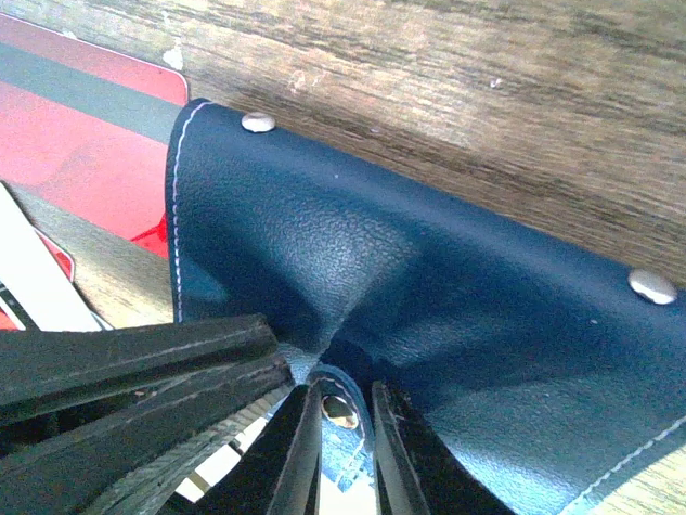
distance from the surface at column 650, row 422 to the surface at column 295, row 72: 79 mm
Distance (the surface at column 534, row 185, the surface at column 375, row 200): 25 mm
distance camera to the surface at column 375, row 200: 72 mm
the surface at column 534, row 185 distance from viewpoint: 64 mm
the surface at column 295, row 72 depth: 72 mm
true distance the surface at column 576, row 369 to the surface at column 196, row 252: 82 mm
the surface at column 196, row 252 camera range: 101 mm
